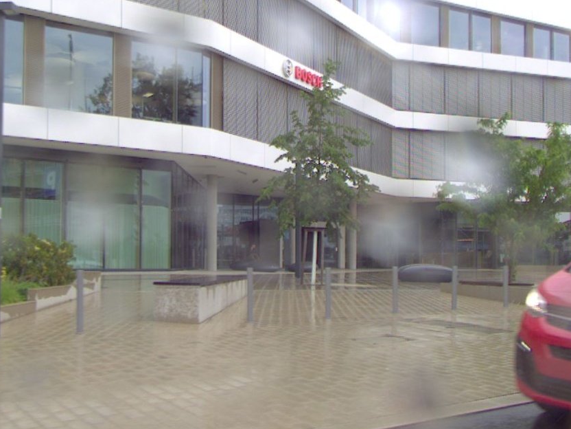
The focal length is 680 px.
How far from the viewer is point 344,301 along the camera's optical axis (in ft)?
49.2

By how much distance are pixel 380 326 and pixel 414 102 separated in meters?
36.3

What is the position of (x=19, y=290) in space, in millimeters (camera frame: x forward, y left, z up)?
(12822, 5283, -1440)

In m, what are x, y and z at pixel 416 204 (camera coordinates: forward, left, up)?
(57.94, -10.60, 0.77)

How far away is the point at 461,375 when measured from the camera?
7.52 metres

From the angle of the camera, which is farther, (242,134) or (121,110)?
(242,134)

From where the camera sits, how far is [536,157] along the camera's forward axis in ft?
78.6

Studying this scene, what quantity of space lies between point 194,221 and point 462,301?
2166 cm

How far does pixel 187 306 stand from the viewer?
11.3 m

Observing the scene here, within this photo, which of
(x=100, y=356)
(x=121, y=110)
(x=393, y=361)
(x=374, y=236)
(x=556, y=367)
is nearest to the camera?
(x=556, y=367)

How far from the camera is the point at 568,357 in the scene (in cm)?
600

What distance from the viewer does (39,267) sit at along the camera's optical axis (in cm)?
1393

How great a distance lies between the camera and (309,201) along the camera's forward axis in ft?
73.2

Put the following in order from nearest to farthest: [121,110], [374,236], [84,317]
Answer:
1. [84,317]
2. [121,110]
3. [374,236]

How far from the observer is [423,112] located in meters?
45.6

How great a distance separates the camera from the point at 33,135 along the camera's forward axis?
74.3 feet

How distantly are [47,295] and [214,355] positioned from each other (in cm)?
607

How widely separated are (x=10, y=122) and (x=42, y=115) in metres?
1.15

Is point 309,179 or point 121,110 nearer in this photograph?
point 309,179

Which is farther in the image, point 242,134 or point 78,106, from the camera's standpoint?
point 242,134

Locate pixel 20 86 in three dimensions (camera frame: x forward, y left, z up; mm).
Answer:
(22771, 9255, 4286)

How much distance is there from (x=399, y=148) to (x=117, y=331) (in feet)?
123

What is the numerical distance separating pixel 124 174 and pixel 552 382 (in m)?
31.0
